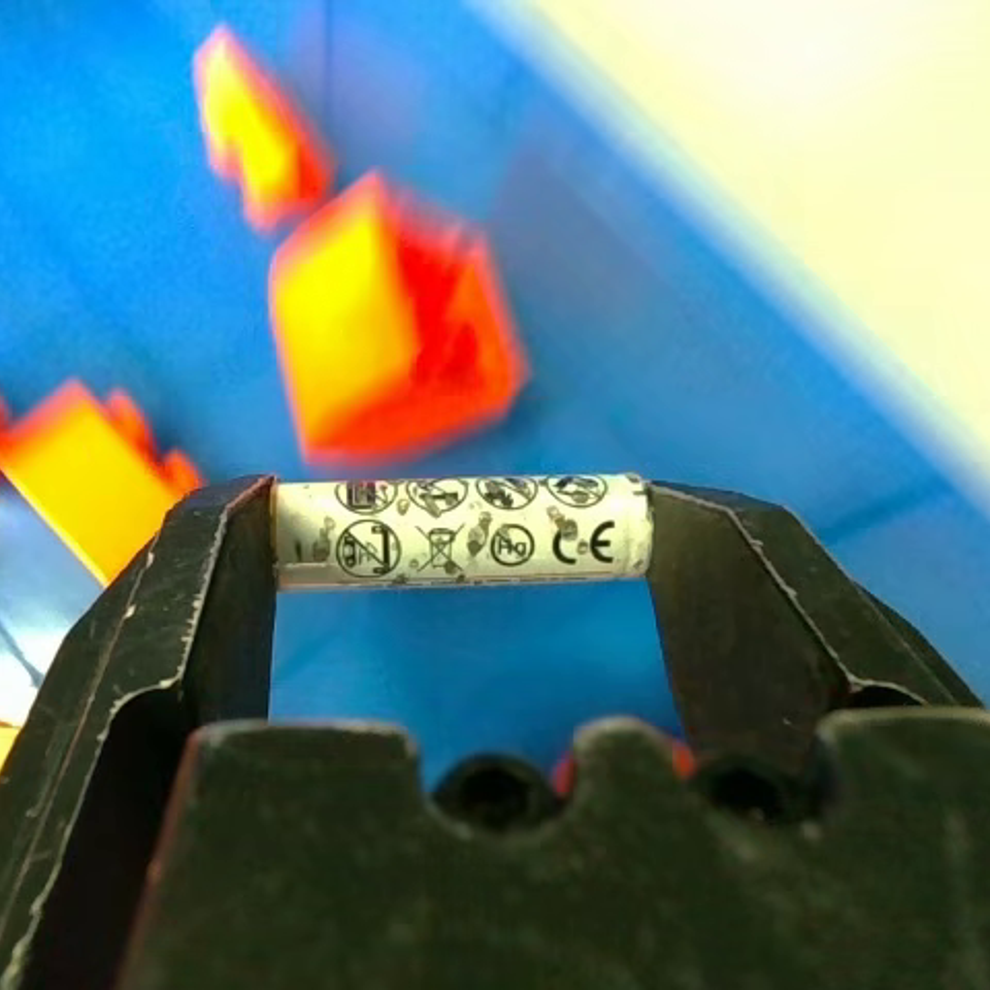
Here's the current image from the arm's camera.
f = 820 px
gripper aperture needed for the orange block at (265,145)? I'd put it at 2.1 cm.
